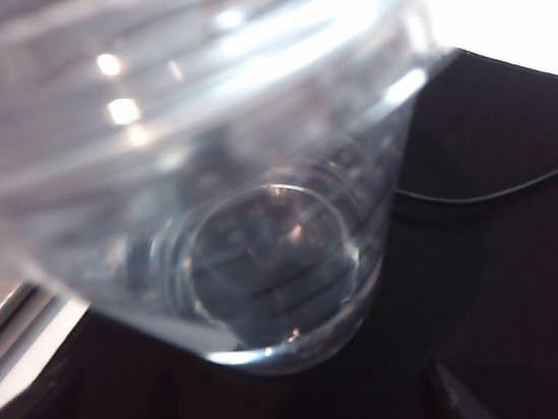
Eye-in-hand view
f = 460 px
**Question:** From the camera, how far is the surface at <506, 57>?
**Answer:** 181 millimeters

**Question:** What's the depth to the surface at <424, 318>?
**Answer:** 133 millimeters

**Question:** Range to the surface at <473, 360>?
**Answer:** 126 millimeters

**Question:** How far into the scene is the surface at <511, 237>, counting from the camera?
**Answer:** 140 millimeters

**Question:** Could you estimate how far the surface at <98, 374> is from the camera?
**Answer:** 146 millimeters

